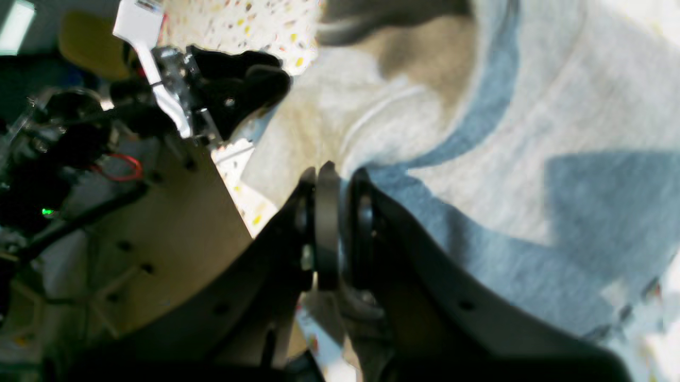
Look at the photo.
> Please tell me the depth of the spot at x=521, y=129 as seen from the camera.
approx. 15.2 centimeters
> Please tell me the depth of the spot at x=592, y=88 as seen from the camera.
approx. 14.6 centimeters
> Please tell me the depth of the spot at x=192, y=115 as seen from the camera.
approx. 28.0 centimeters
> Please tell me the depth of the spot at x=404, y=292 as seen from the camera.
approx. 7.1 centimeters
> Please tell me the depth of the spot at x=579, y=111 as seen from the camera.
approx. 14.7 centimeters
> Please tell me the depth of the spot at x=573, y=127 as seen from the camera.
approx. 14.7 centimeters
